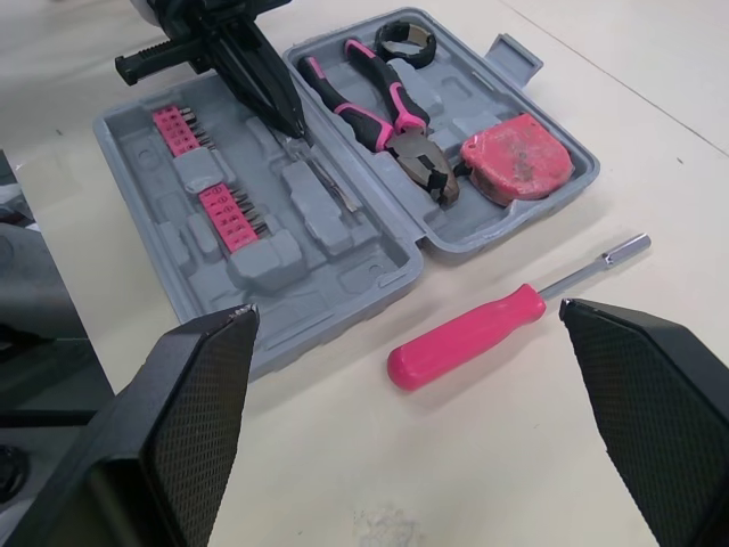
| spatial distance the surface at (386, 222) to the surface at (252, 227) | 7.3 centimeters |
| camera proximity the surface at (164, 340) vs the surface at (425, 326) | the surface at (164, 340) |
| viewer distance to the surface at (553, 188) | 25.1 centimeters |
| camera range to the surface at (329, 509) | 18.1 centimeters |
| range to the surface at (386, 222) | 24.0 centimeters |
